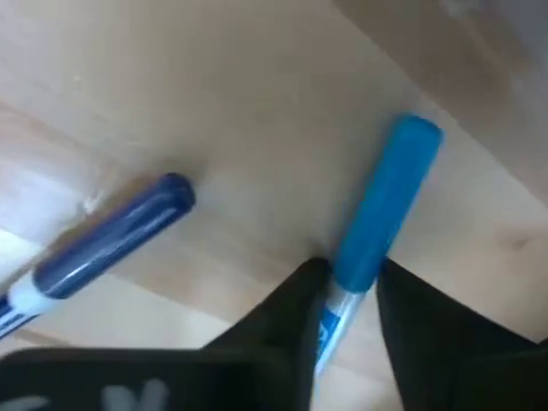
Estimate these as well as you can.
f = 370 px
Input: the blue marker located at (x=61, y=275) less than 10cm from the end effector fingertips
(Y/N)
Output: Y.
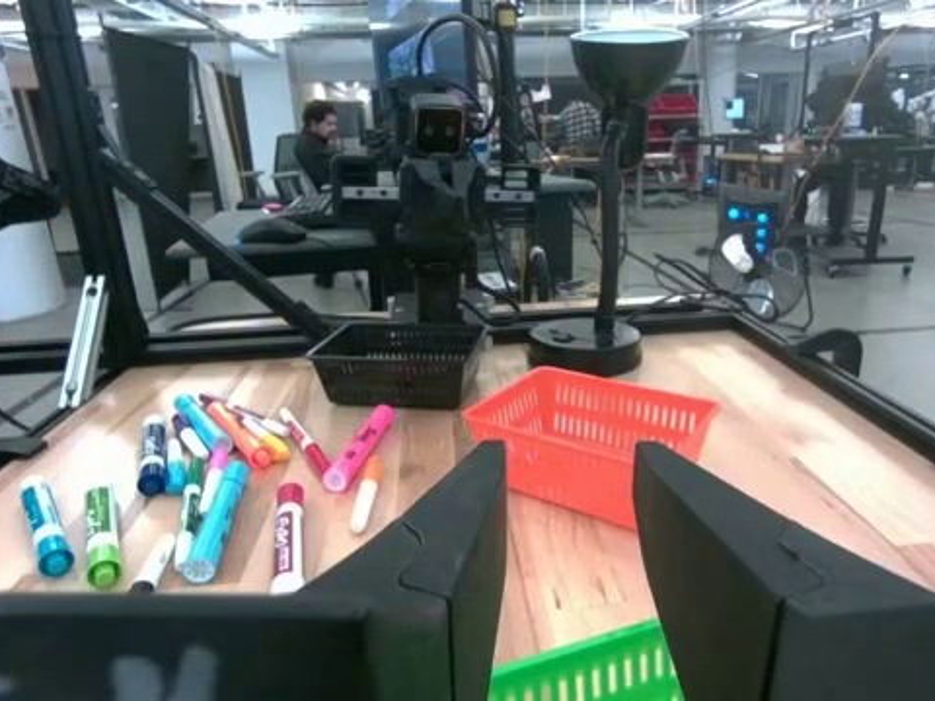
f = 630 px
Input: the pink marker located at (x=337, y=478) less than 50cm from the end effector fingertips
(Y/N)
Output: Y.
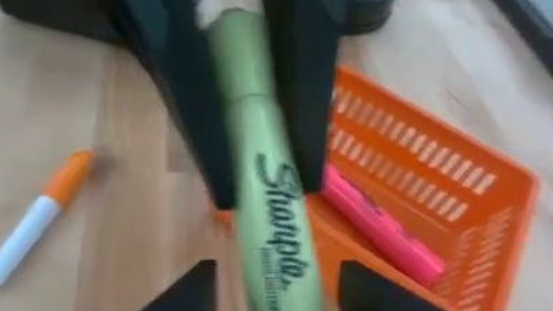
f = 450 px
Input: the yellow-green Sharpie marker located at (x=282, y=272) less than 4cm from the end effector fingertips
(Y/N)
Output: Y.
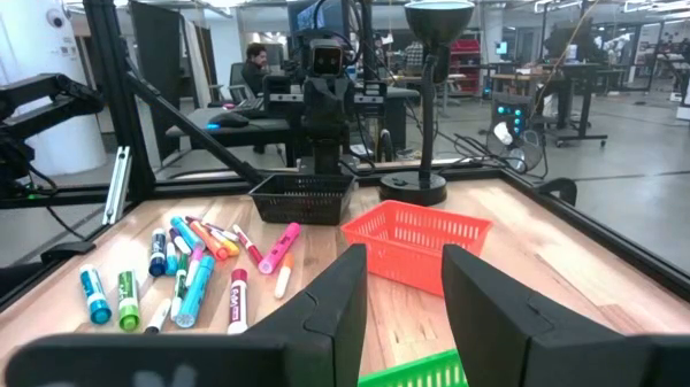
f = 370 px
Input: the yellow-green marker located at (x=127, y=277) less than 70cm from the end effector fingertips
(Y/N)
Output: Y.
